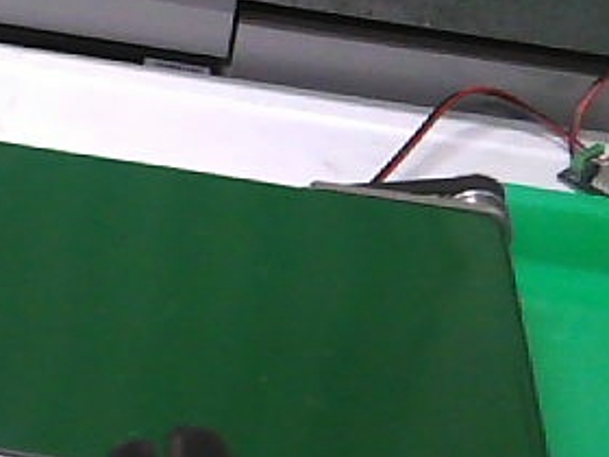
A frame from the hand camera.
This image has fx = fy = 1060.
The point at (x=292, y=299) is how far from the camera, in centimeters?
Around 37 cm.
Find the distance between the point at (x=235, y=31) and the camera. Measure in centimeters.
Close to 55 cm.
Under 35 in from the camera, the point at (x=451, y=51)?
Yes
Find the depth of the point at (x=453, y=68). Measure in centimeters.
It's 56 cm away.
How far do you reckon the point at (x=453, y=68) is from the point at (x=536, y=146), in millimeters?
I get 57 mm.
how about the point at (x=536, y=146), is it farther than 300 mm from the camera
Yes
